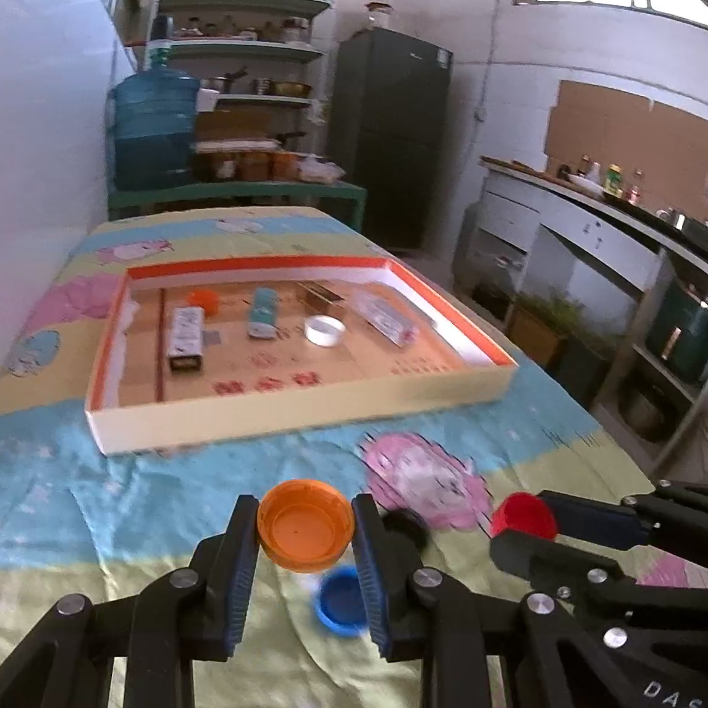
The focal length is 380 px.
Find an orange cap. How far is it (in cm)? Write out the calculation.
Location: (303, 518)
Edge pixels: (305, 479), (305, 572)
Apparent size = 572 - 479 = 93 px
Actual size ≈ 2.9 cm
Depth = focal length * actual size / apparent size = 380 * 2.9 / 93 = 11.8 cm
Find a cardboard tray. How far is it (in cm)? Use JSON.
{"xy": [148, 420], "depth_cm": 19.1}
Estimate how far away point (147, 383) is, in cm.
25.0
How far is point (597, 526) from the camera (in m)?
0.119
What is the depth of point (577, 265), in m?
1.220
